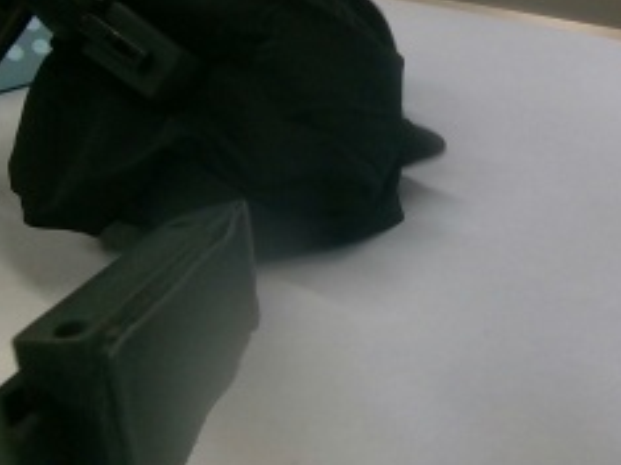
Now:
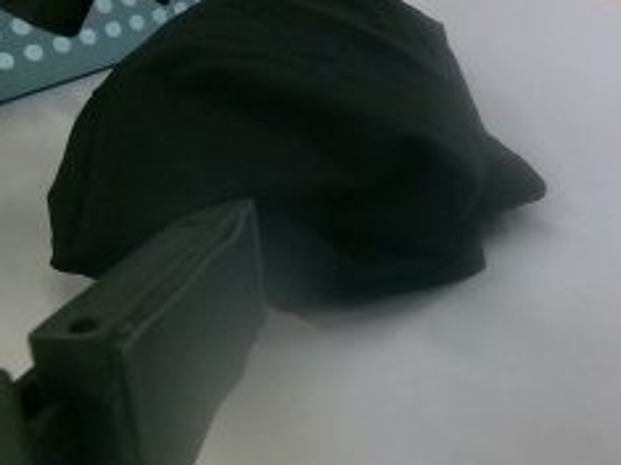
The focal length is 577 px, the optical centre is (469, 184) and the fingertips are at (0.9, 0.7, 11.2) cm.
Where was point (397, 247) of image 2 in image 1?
[319, 208]
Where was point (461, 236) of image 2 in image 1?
[382, 194]
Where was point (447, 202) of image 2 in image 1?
[369, 171]
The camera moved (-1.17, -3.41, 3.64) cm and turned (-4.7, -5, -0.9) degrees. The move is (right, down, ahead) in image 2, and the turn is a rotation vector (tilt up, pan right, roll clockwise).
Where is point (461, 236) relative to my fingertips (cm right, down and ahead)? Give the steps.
Match in image 1: (382, 194)
Lens distortion: small
With the camera's turn undone = (382, 194) rotated by (4.7, 5, 0.9) degrees = (433, 146)
Shift in y = 146 - 236 = -90 px
Pixels from centre = 146 - 184 = -38 px
Depth = (focal length · move down - pixels from centre · move ahead) / shift = (577 · (-3.41) - (-38) · 3.64) / (-90) = (-1967.57 - (-138.32)) / (-90) = -1829.25 / (-90) = 20.3 cm
Right of the camera = (x - centre x) · depth / focal length = (461 - 469) · 20.3 / 577 = -0.3 cm
Down from the camera = (y - centre y) · depth / focal length = (236 - 184) · 20.3 / 577 = 1.8 cm
Offset = (right, down, depth) - fingertips = (-0.3, 1.8, 20.3) - (0.9, 0.7, 11.2) = (-1.2, 1.1, 9.1) cm
If I closed now, would that point be between the fingertips? no
